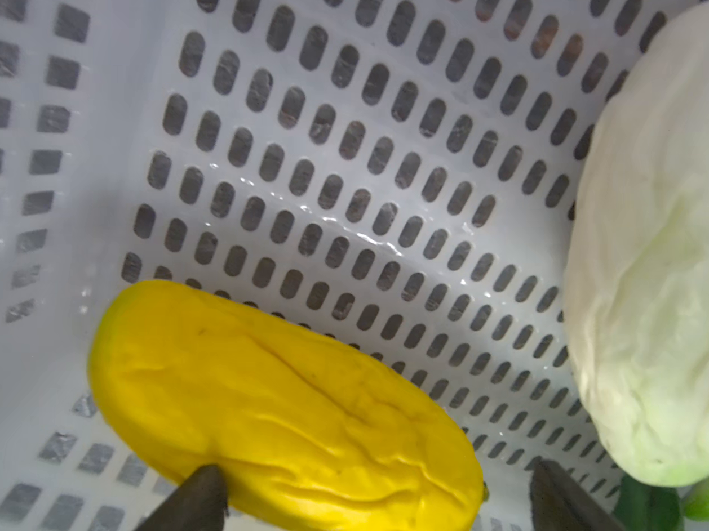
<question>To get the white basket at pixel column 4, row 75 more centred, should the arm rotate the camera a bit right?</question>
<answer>No.</answer>
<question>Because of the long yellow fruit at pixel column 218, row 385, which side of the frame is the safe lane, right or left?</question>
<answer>Right.</answer>
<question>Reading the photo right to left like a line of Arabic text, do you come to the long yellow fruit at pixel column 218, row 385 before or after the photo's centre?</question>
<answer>After.</answer>
